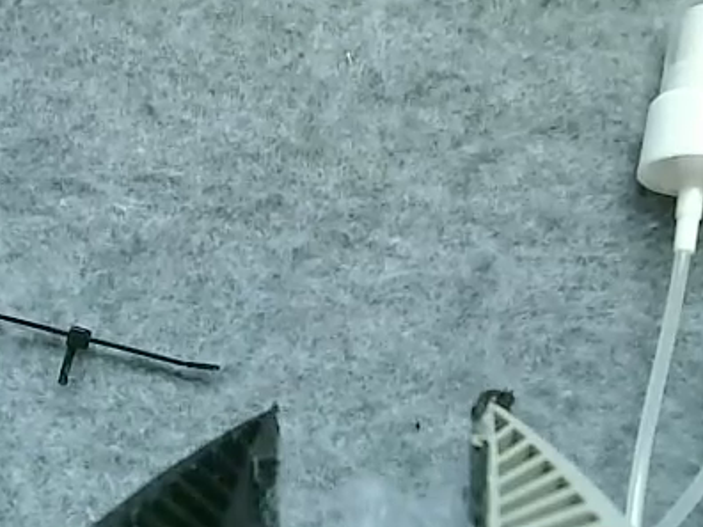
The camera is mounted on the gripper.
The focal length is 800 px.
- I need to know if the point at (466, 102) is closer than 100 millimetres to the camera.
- No
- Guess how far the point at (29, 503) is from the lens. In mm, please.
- 182 millimetres
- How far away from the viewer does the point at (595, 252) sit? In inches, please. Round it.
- 7 inches
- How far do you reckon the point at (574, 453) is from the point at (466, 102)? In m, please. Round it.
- 0.09 metres
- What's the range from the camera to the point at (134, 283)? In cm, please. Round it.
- 19 centimetres
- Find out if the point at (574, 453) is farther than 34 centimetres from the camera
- No
